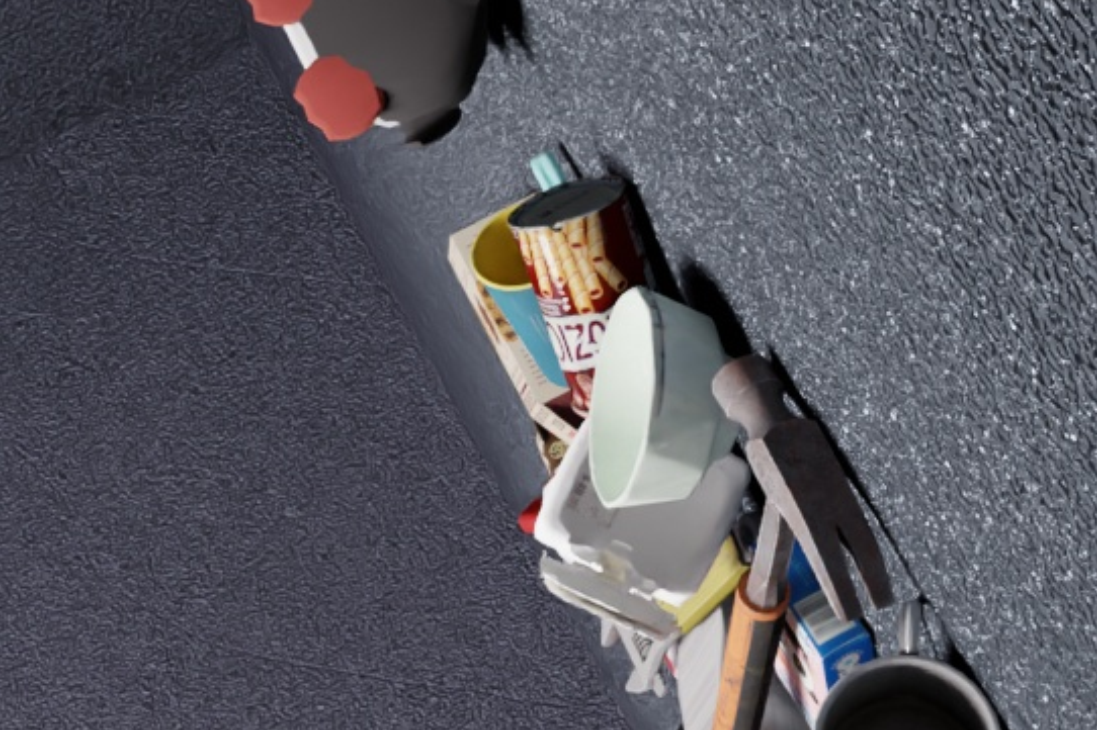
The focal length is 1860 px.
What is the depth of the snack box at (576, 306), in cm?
105.1
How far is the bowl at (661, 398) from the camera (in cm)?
98.3
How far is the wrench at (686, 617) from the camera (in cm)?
122.7
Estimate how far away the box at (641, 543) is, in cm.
106.1
